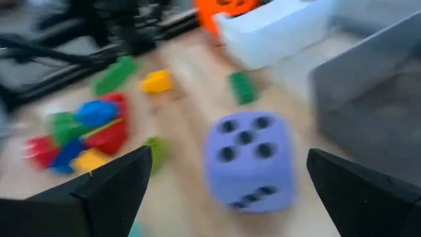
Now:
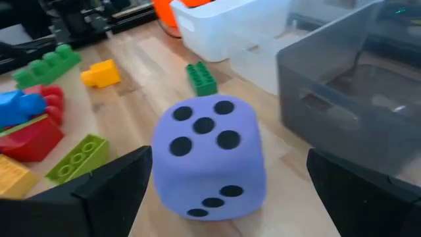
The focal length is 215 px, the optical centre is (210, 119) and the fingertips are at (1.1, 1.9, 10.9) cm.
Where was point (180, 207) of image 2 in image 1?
[225, 200]
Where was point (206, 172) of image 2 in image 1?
[246, 176]
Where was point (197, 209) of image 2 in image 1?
[237, 202]
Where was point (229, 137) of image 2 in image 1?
[266, 148]
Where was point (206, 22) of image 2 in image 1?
[248, 35]
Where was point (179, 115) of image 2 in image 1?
[224, 129]
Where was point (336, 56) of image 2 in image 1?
[377, 66]
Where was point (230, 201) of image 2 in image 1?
[265, 197]
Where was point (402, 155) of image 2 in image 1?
out of view
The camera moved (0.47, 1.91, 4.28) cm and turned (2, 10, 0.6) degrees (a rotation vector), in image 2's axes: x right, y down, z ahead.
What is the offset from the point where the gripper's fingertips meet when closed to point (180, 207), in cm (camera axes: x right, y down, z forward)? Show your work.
Same point in image 1: (225, 200)
Lens distortion: small
Corrected for the turn = (225, 200) rotated by (-2, -10, -0.6) degrees = (188, 209)
Shift in x = 188 - 180 = 8 px, too small to triangulate
Depth by eye ≈ 15.8 cm
Right of the camera = (x - centre x) · depth / focal length = (180 - 210) · 15.8 / 215 = -2.2 cm
Down from the camera = (y - centre y) · depth / focal length = (207 - 119) · 15.8 / 215 = 6.5 cm
From the fingertips = (right, down, depth) - fingertips = (-2.2, 6.5, 15.8) - (1.1, 1.9, 10.9) = (-3.3, 4.6, 4.9) cm
Would closing now pinch that exact spot? no
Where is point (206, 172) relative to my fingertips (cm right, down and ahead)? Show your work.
Same point in image 1: (246, 176)
Lens distortion: small
Corrected for the turn = (246, 176) rotated by (-2, -10, -0.6) degrees = (209, 183)
Shift in y = 183 - 172 = 11 px
Pixels from centre = 183 - 119 = 64 px
Depth = (focal length · move down - pixels from centre · move ahead) / shift = (215 · 1.91 - 64 · 4.28) / 11 = (410.65 - 273.92) / 11 = 136.73 / 11 = 12.4 cm
Right of the camera = (x - centre x) · depth / focal length = (206 - 210) · 12.4 / 215 = -0.2 cm
Down from the camera = (y - centre y) · depth / focal length = (172 - 119) · 12.4 / 215 = 3.1 cm
From the fingertips = (right, down, depth) - fingertips = (-0.2, 3.1, 12.4) - (1.1, 1.9, 10.9) = (-1.3, 1.2, 1.5) cm
Would closing now pinch that exact spot? maybe
